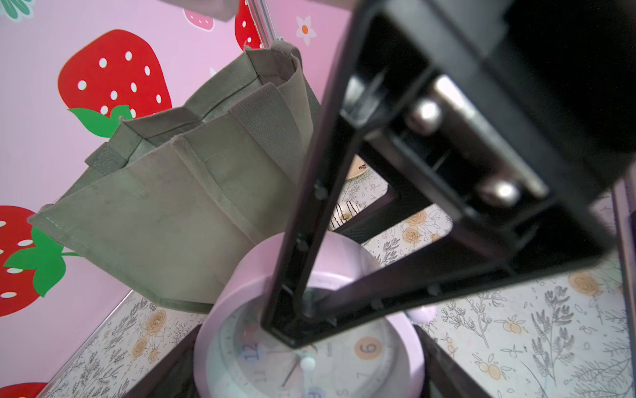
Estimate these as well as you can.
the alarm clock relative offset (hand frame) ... Right: 2 cm, down: 1 cm, back: 1 cm
